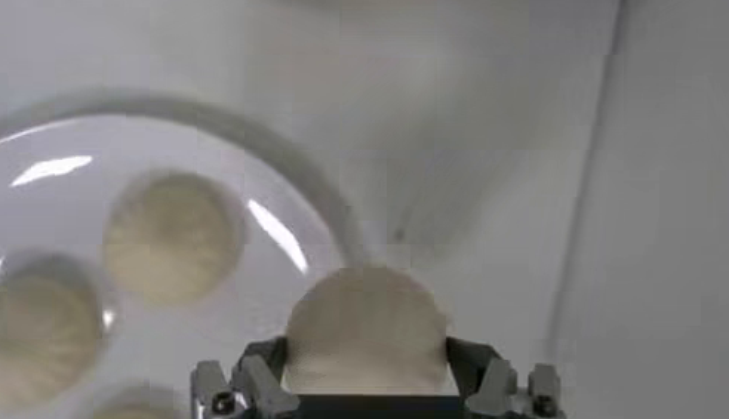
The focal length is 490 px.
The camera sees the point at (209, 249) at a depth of 35 centimetres.
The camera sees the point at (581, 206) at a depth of 45 centimetres.
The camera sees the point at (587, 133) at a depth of 46 centimetres.
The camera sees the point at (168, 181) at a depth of 34 centimetres.
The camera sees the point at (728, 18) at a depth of 35 centimetres.
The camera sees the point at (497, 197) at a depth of 43 centimetres.
